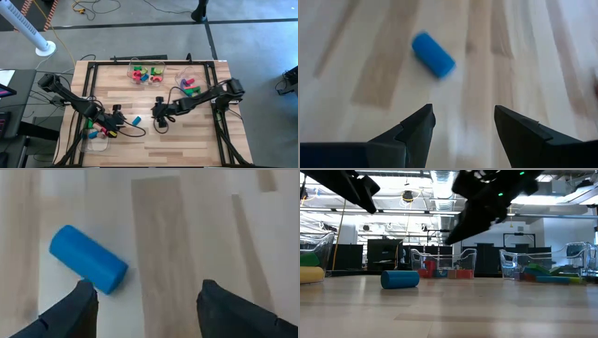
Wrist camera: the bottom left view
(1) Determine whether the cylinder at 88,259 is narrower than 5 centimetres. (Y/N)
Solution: Y
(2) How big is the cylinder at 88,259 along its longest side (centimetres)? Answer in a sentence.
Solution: Lengthwise, the cylinder at 88,259 comes in at around 6.5 centimetres.
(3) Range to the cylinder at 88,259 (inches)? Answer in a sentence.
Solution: The cylinder at 88,259 has a depth from the camera of 8.9 inches.
